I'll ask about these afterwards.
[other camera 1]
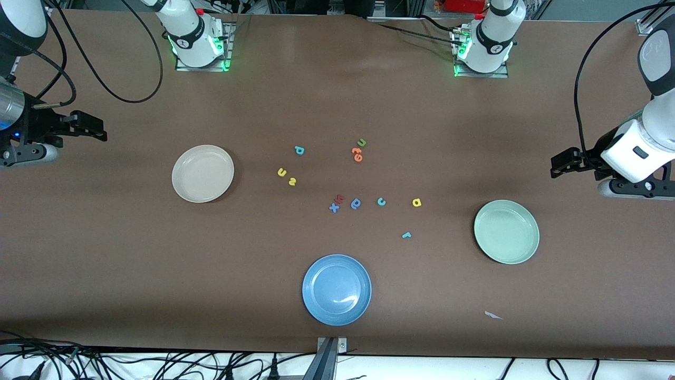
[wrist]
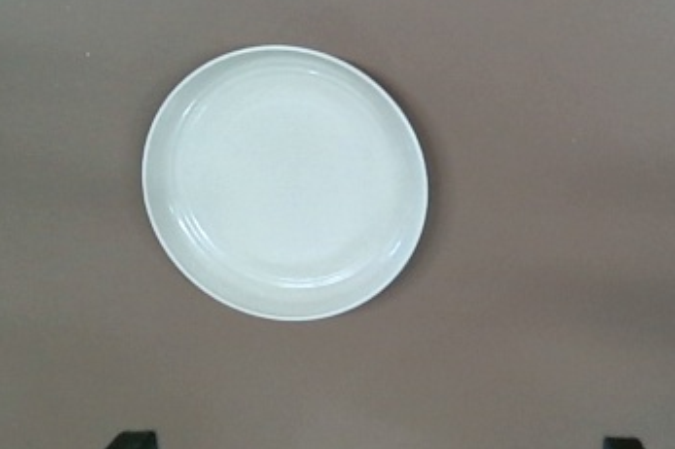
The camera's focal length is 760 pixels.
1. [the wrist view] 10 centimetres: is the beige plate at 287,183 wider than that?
yes
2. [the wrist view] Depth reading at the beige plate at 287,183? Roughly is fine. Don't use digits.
fifty-four centimetres
